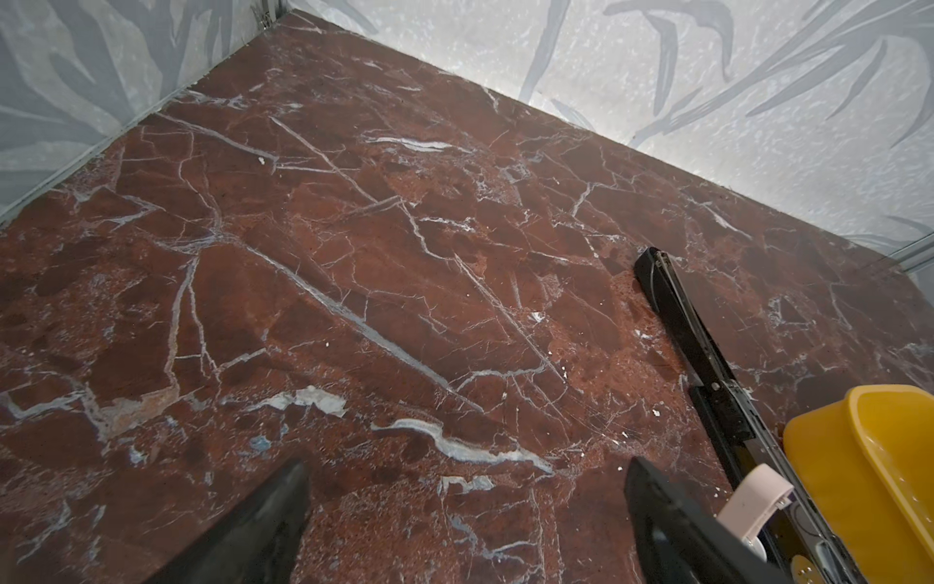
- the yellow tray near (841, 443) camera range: 253 millimeters
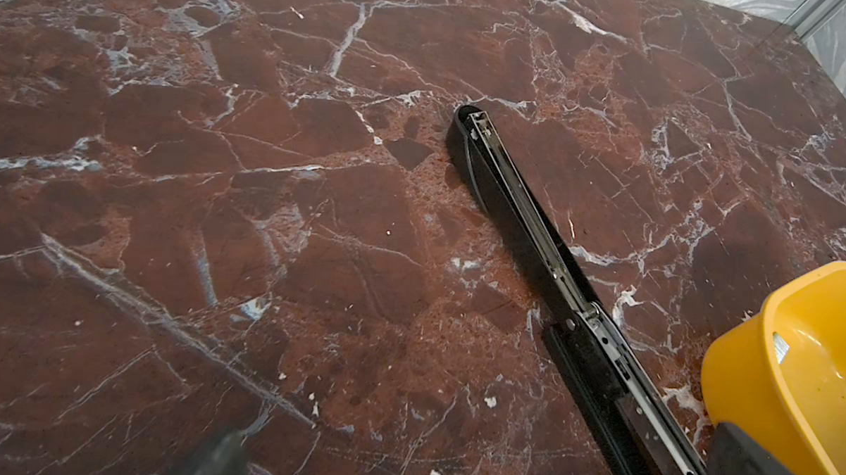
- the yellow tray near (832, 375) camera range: 346 millimeters
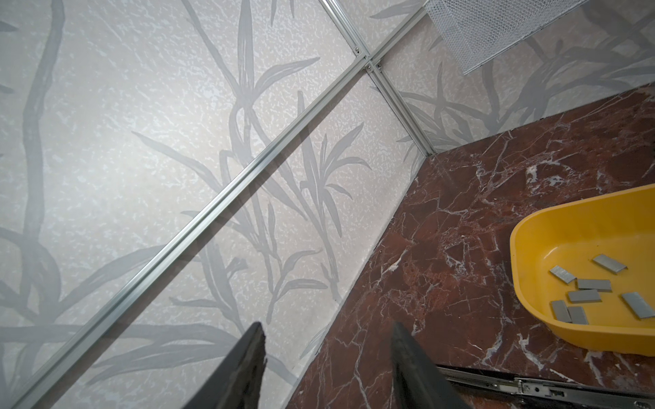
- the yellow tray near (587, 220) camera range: 305 millimeters
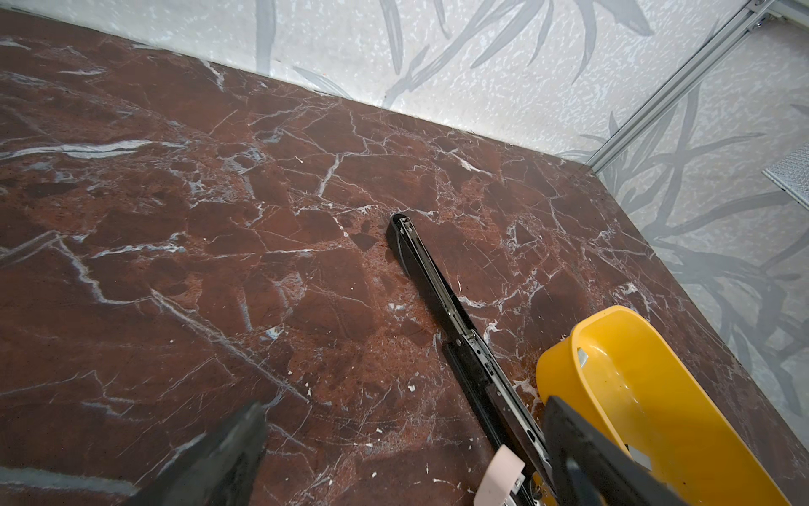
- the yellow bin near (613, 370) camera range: 352 millimeters
